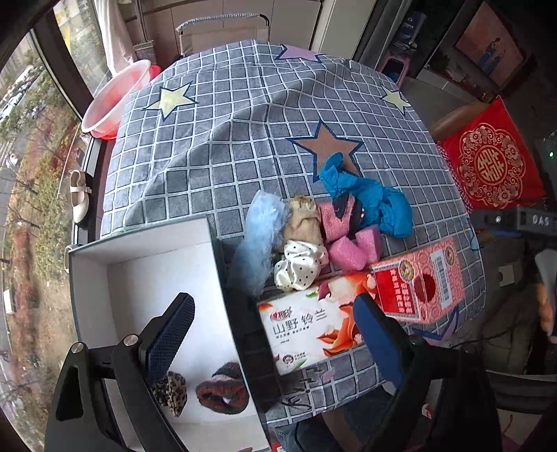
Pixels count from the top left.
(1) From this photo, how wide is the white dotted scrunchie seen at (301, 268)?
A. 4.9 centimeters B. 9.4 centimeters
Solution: A.
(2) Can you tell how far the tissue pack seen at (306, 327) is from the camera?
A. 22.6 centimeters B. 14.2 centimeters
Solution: A.
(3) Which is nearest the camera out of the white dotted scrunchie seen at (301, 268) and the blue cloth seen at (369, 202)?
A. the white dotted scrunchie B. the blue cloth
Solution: A.
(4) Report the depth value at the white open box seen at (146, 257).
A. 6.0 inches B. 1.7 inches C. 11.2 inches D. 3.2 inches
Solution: C.
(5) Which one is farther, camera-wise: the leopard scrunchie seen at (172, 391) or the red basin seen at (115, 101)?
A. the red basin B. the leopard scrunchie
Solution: A.
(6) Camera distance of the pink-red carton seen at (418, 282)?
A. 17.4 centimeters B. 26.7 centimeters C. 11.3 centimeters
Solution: A.
